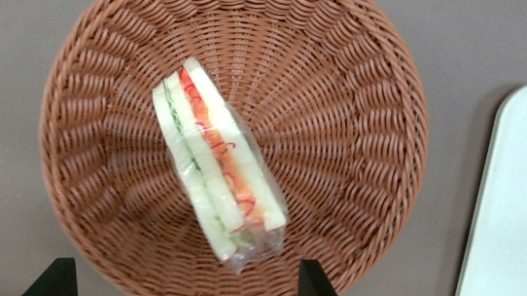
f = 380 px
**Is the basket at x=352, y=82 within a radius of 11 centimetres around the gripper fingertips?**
nope

